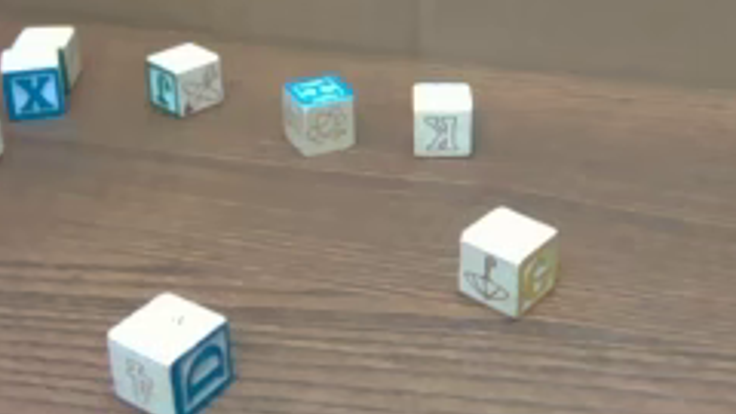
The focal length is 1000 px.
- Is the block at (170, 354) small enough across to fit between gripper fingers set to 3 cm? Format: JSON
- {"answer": false}
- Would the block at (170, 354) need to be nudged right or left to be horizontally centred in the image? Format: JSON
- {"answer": "right"}
